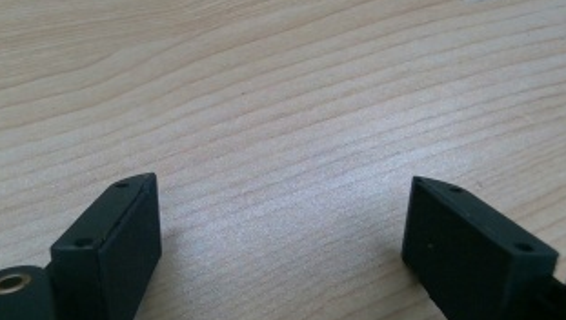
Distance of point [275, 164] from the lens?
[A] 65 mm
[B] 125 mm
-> B
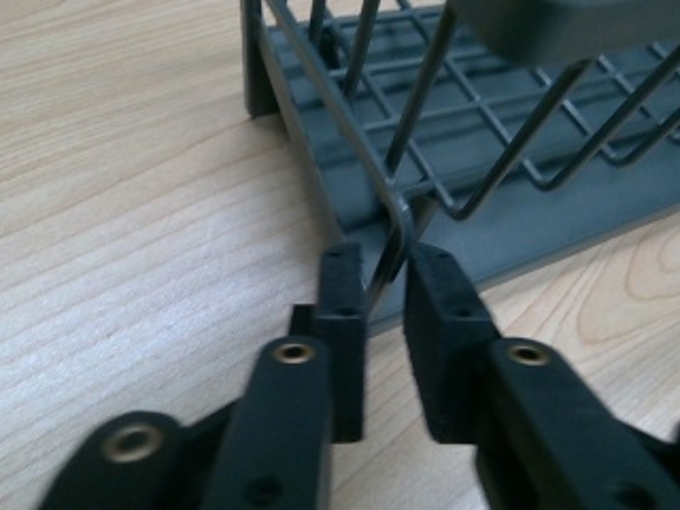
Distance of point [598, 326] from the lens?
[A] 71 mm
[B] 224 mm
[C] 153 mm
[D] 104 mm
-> C
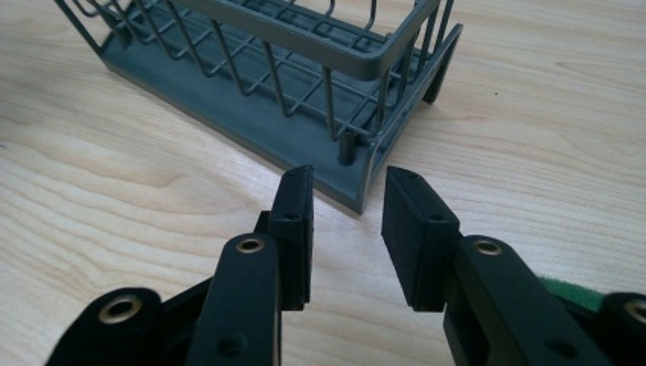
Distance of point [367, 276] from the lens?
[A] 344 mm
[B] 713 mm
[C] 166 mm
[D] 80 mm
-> C
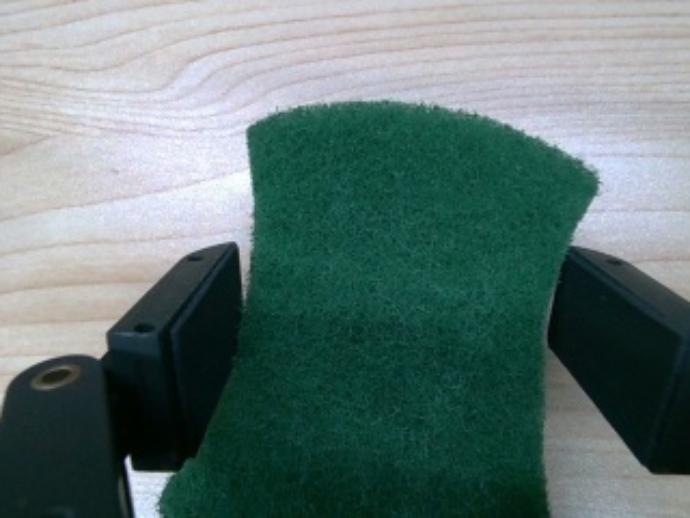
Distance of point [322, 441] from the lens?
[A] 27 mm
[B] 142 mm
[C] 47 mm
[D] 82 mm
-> D
